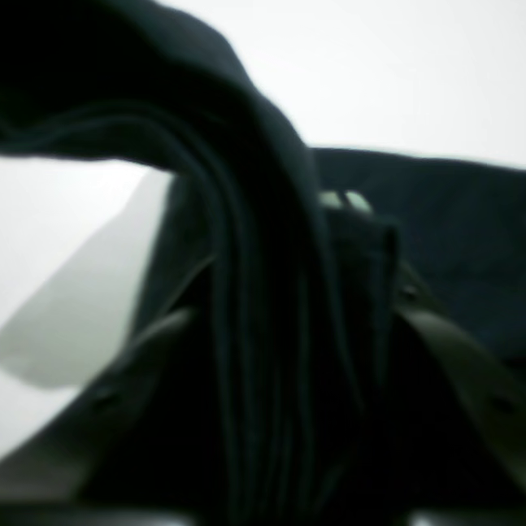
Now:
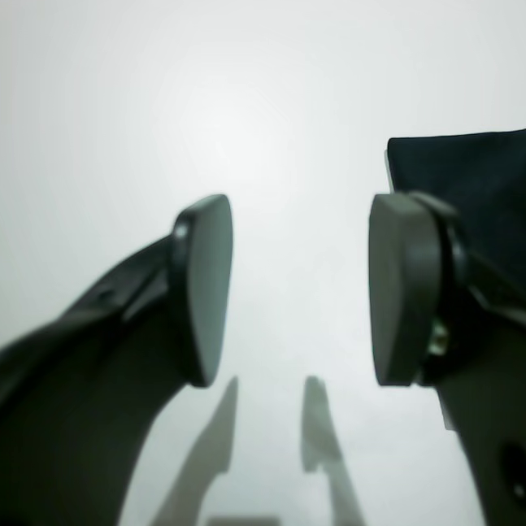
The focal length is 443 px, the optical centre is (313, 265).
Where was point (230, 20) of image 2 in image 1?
out of view
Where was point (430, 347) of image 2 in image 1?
on the gripper
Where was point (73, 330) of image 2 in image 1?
on the gripper
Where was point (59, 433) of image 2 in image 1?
on the gripper
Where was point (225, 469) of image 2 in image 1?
out of view
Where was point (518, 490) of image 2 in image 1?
on the gripper
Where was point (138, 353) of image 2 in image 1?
on the gripper
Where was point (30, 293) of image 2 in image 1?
out of view
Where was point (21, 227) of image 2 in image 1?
out of view
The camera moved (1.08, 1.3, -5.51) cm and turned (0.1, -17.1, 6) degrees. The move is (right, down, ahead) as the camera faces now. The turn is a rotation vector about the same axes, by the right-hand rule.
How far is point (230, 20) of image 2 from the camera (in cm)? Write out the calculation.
Same point in image 1: out of view, so can't triangulate
Depth by eye ≈ 34.4 cm
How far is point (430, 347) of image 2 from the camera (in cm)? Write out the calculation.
Same point in image 1: it moves with the camera, so can't triangulate
Depth by eye ≈ 8.9 cm
